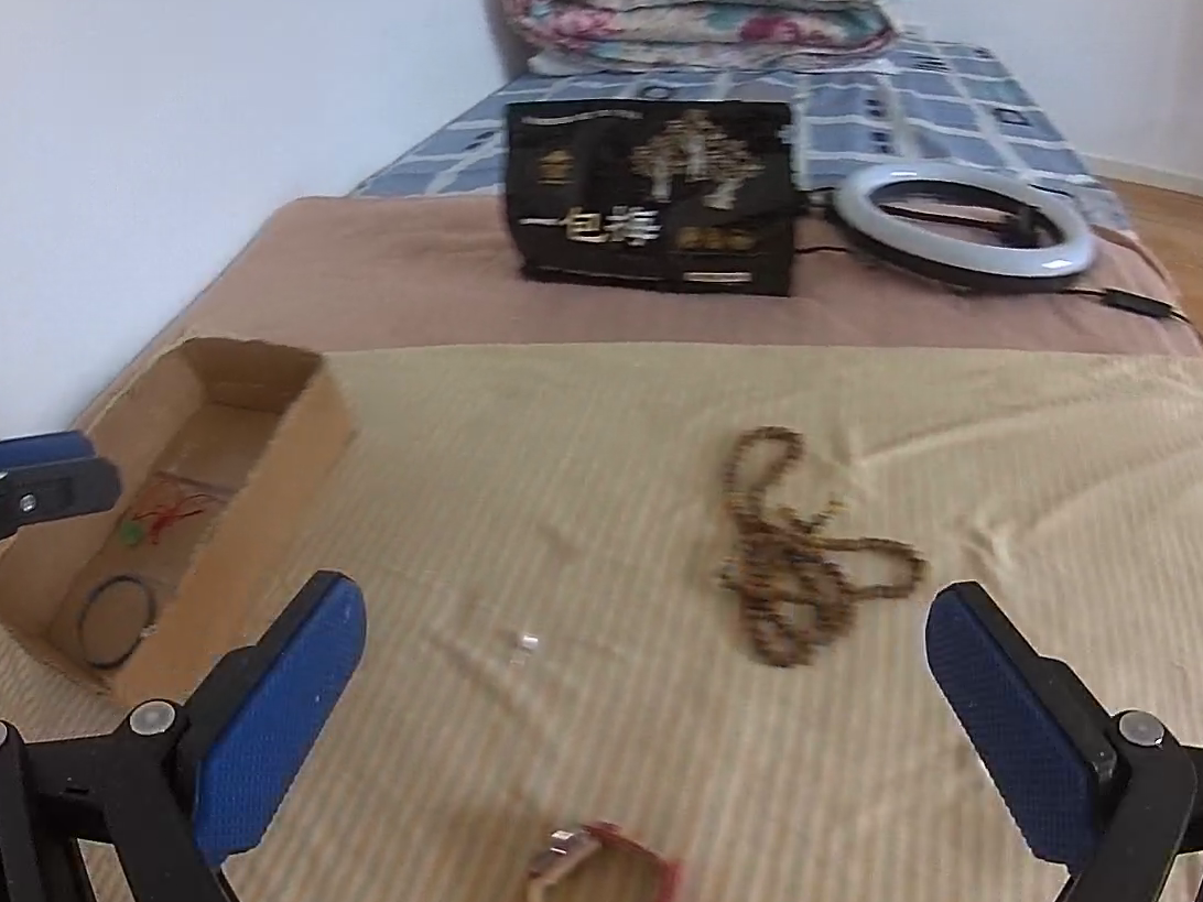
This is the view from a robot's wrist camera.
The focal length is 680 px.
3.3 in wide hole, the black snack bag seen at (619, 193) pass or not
No.
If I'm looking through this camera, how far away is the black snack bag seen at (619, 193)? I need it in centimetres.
Around 52 cm.
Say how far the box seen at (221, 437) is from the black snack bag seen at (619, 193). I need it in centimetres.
Around 36 cm.
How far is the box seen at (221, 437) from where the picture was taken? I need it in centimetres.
Around 44 cm.
